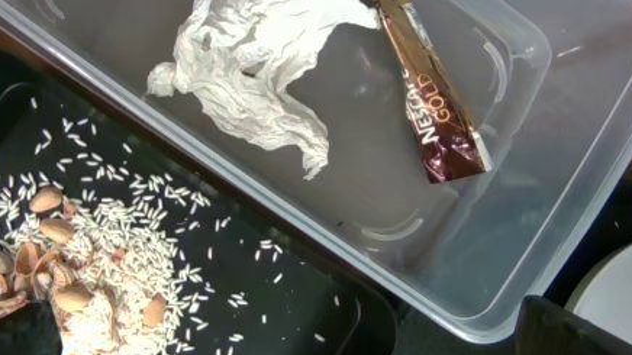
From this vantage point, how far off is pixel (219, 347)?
10.9 inches
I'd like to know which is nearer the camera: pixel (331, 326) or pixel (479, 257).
pixel (479, 257)
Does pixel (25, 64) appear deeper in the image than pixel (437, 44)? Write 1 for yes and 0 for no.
0
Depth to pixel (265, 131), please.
10.3 inches
